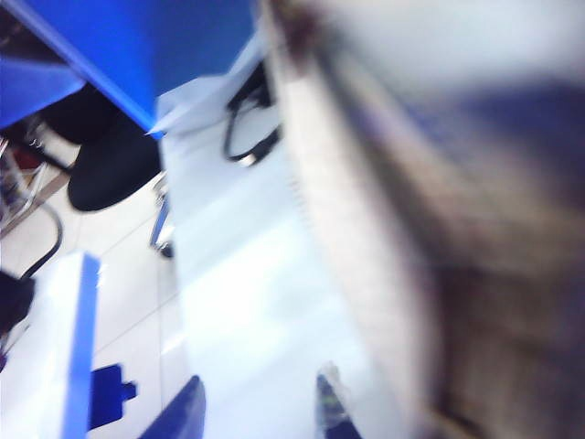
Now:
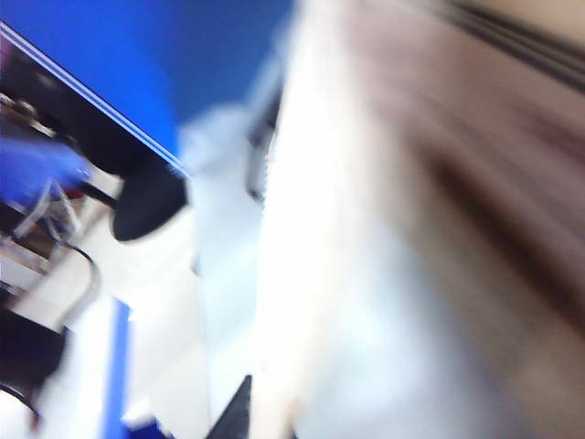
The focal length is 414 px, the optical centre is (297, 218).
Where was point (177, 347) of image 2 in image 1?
[133, 324]
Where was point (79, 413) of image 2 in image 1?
[51, 355]
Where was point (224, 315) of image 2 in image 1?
[199, 262]
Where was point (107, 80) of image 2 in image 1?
[90, 39]
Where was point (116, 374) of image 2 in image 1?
[88, 321]
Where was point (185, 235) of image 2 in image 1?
[145, 213]
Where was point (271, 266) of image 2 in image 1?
[246, 219]
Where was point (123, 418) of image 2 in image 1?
[94, 360]
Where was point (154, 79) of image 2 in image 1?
[137, 42]
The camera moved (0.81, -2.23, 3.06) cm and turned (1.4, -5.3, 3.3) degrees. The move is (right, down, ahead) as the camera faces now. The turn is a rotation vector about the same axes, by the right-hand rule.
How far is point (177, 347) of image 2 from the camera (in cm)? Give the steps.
Match in image 1: (133, 324)
Lens distortion: small
With the camera's turn undone = (133, 324) rotated by (-1.4, 5.3, -3.3) degrees = (181, 339)
Parallax in y = 339 - 347 = -8 px, too small to triangulate
Estimated depth ≈ 164.6 cm
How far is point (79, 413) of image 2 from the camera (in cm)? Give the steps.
Match in image 1: (51, 355)
Lens distortion: small
With the camera's turn undone = (51, 355) rotated by (-1.4, 5.3, -3.3) degrees = (106, 372)
Parallax in y = 372 - 413 = -41 px
Pixels from centre = 372 - 218 = 154 px
Depth = (focal length · move down - pixels from centre · move ahead) / parallax = (414 · (-2.23) - 154 · 3.06) / (-41) = (-923.22 - 471.24) / (-41) = -1394.46 / (-41) = 34.0 cm
